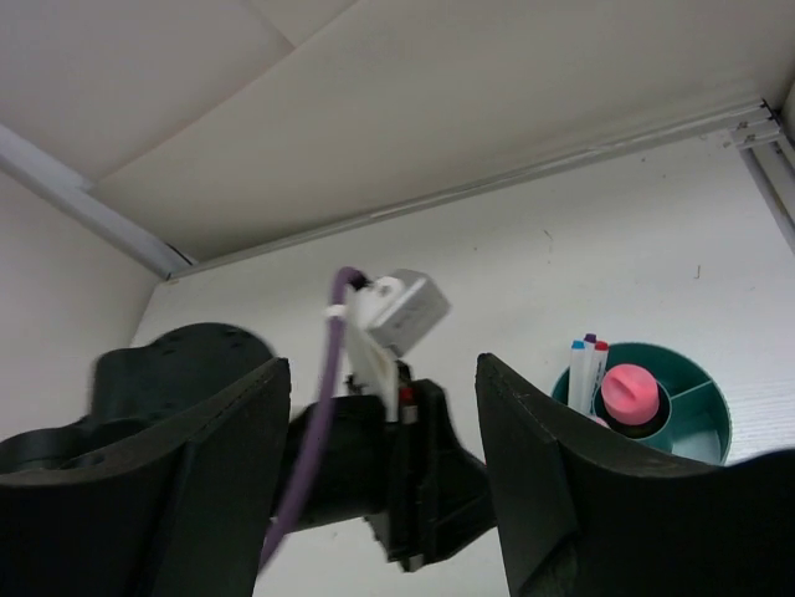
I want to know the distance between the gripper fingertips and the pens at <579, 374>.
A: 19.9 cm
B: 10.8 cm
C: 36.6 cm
C

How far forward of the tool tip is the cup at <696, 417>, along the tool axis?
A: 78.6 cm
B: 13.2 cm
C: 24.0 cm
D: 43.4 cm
B

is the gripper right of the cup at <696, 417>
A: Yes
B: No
B

